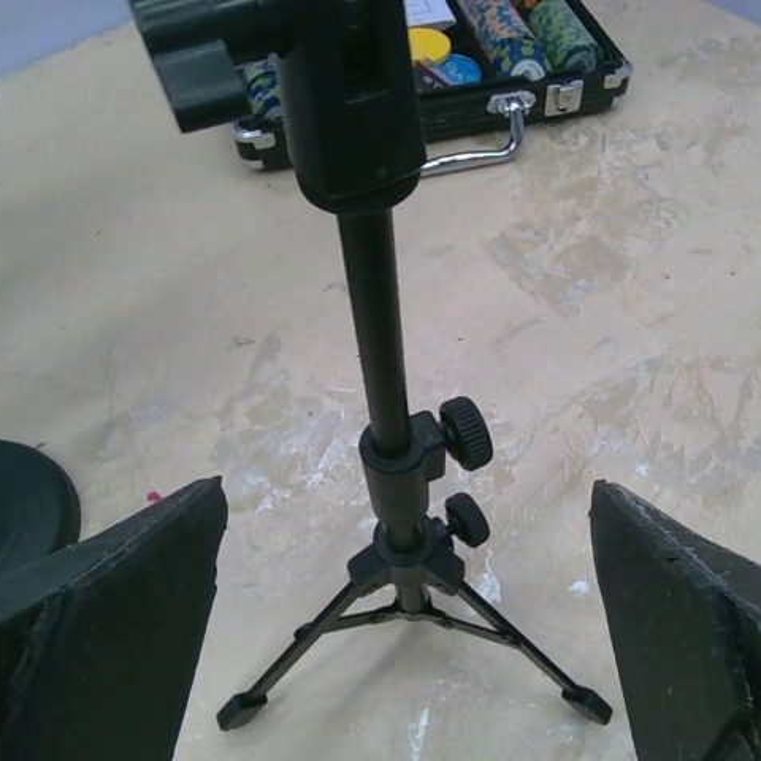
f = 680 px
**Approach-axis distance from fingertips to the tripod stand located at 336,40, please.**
2.9 cm

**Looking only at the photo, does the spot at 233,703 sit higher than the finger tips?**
no

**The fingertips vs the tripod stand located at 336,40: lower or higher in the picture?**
lower

